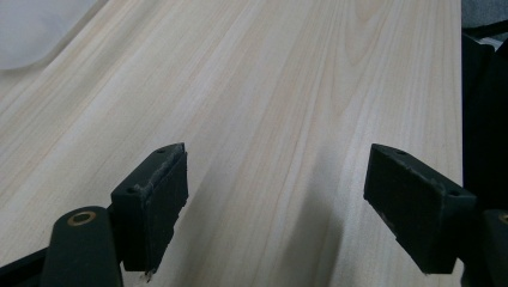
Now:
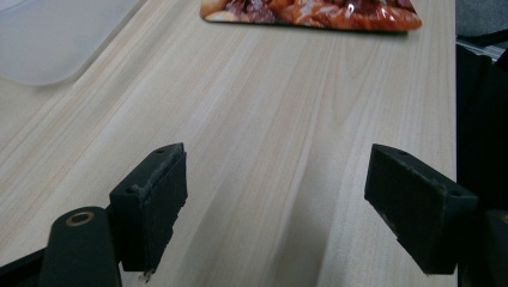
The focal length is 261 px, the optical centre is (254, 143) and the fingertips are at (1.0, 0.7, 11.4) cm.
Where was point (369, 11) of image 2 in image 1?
out of view
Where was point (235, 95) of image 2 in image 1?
[225, 82]
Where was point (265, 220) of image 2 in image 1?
[256, 220]
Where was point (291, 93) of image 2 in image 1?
[286, 81]
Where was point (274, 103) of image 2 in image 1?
[268, 92]
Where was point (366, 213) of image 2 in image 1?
[366, 212]
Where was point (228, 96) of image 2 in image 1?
[217, 83]
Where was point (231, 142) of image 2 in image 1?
[220, 135]
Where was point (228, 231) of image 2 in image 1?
[217, 232]
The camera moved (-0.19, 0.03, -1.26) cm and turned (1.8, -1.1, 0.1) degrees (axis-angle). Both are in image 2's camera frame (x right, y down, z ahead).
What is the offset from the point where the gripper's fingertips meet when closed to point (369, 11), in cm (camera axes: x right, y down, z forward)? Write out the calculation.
Same point in image 1: out of view, so can't triangulate
Depth by eye ≈ 18.9 cm
Right of the camera ≈ 8.4 cm
Down from the camera ≈ -9.7 cm
Offset = (right, down, depth) - fingertips = (8.4, -9.7, 18.9) - (1.0, 0.7, 11.4) = (7.4, -10.4, 7.5) cm
Between the fingers? no
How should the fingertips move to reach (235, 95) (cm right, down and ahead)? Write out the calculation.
Same point in image 1: (225, 82)
Lens distortion: small
With the camera's turn undone = (225, 82) rotated by (-1.8, 1.1, -0.1) degrees = (230, 91)
Parallax in x = 230 - 235 = -5 px, too small to triangulate
Depth by eye ≈ 15.9 cm
Right of the camera = (x - centre x) * depth / focal length = (235 - 254) * 15.9 / 261 = -1.2 cm
Down from the camera = (y - centre y) * depth / focal length = (95 - 143) * 15.9 / 261 = -2.9 cm
Offset = (right, down, depth) - fingertips = (-1.2, -2.9, 15.9) - (1.0, 0.7, 11.4) = (-2.2, -3.6, 4.5) cm
Between the fingers? no
